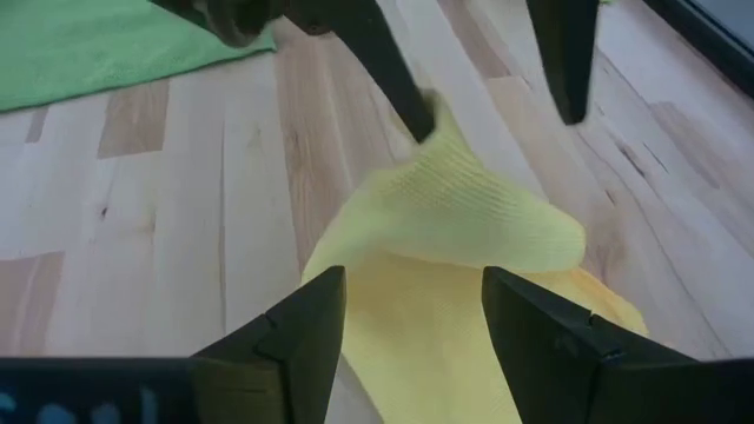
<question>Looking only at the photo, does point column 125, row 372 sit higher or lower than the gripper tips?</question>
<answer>lower</answer>
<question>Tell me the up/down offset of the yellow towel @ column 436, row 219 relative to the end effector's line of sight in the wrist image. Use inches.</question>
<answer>up 0.3 inches</answer>
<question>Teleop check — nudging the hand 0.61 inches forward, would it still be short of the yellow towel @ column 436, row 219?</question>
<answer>yes</answer>
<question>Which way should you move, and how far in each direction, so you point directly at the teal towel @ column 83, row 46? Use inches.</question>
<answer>left 10.8 inches and up 3.1 inches</answer>
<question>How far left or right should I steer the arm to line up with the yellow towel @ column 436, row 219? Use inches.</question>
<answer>right 0.4 inches</answer>
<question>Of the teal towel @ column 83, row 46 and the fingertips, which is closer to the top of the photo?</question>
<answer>the teal towel @ column 83, row 46</answer>
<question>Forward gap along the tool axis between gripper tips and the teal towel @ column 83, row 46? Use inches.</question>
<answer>10.7 inches</answer>
